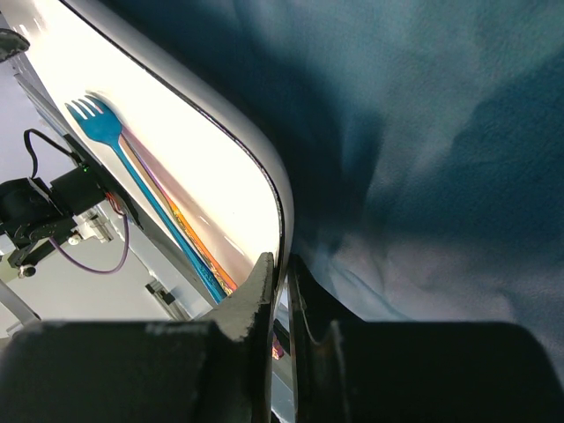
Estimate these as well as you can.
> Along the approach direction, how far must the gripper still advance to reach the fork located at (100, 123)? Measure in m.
0.112
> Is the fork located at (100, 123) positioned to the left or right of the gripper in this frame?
left
